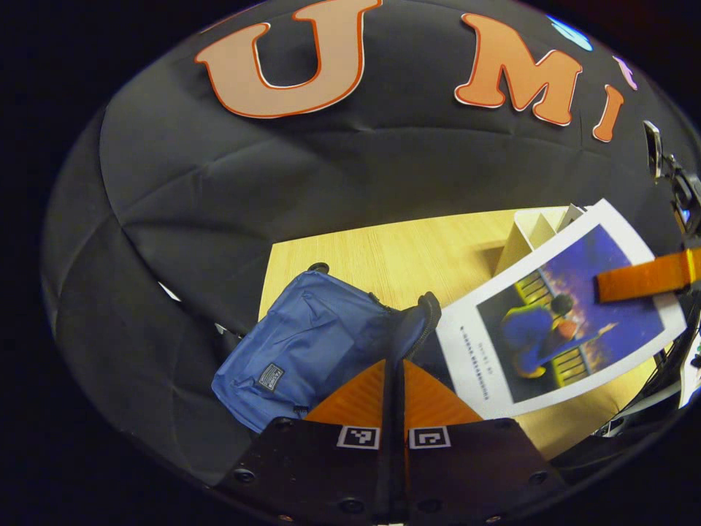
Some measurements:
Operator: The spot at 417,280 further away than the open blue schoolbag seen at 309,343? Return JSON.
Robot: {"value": true}
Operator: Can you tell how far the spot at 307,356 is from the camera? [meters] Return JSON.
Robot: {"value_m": 0.322}
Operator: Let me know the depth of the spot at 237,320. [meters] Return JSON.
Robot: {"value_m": 0.875}
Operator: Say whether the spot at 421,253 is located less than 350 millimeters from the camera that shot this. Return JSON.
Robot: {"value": false}
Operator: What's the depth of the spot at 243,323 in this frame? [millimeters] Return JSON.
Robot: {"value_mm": 903}
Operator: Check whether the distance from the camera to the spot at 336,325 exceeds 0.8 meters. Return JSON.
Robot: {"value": false}
